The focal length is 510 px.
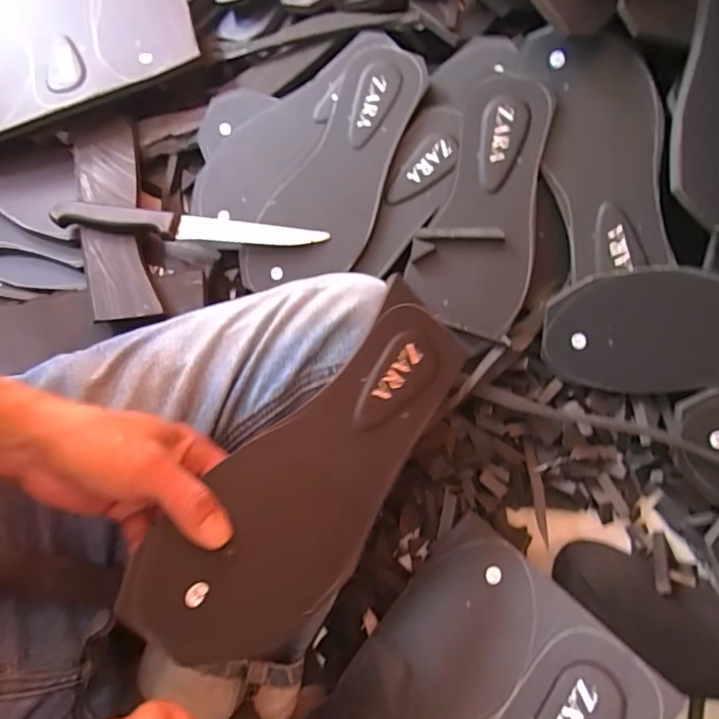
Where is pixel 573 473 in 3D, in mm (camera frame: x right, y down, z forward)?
(181, 96, 431)

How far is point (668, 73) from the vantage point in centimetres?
40.2

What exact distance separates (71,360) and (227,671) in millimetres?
249

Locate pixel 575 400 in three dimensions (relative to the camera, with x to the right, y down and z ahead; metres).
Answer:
(0.188, 0.036, 0.444)

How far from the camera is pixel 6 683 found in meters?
0.293

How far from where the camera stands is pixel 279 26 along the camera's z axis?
525 mm

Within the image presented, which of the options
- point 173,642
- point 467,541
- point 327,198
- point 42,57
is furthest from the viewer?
point 42,57

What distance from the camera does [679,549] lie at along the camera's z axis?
429mm

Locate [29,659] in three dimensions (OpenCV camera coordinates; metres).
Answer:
(-0.197, 0.179, 0.305)

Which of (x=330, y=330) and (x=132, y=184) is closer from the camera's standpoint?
(x=330, y=330)

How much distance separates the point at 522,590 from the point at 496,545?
0.037 metres

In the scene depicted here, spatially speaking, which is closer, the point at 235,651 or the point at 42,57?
the point at 235,651

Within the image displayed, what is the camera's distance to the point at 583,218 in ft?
1.432

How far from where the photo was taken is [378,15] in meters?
0.468

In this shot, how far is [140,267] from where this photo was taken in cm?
46.6

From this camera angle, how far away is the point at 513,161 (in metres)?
0.432

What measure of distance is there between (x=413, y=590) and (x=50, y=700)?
0.247 m

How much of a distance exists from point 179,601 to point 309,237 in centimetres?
31.5

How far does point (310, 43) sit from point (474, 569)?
19.89 inches

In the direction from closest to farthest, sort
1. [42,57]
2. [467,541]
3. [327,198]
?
[467,541] < [327,198] < [42,57]

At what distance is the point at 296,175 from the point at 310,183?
15 millimetres

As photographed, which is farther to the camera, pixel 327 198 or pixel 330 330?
pixel 327 198

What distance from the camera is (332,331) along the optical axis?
34.9 centimetres
